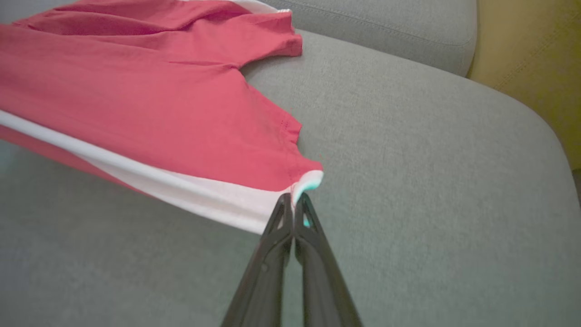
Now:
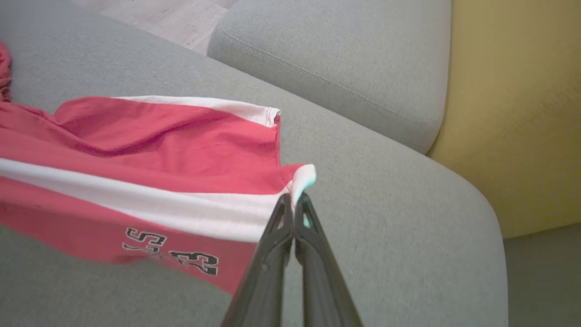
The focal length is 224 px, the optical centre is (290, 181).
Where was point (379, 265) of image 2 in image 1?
[428, 187]
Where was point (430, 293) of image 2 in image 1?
[493, 214]
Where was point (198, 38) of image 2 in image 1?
hidden
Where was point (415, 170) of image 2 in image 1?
[454, 87]
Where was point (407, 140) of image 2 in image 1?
[438, 67]
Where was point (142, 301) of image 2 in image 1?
[162, 243]
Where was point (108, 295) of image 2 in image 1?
[126, 241]
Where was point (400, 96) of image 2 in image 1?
[424, 16]
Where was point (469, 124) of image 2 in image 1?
[510, 35]
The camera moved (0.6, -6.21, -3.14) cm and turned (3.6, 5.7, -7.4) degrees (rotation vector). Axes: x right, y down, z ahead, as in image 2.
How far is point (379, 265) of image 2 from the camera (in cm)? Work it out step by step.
Same point in image 1: (428, 187)
Lens distortion: small
Corrected for the turn = (428, 187) rotated by (-3.6, -5.7, 7.4) degrees = (397, 216)
Disparity in y = 216 − 265 = -49 px
Pixels from centre = 216 − 181 = 35 px
Depth = (focal length × move down − pixels from centre × move ahead) / disparity = (224 × (-6.21) − 35 × (-3.14)) / (-49) = (-1391.04 − (-109.9)) / (-49) = -1281.14 / (-49) = 26.1 cm
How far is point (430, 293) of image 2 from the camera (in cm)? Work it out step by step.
Same point in image 1: (493, 214)
Lens distortion: too large to triangulate
Depth ≈ 25.9 cm
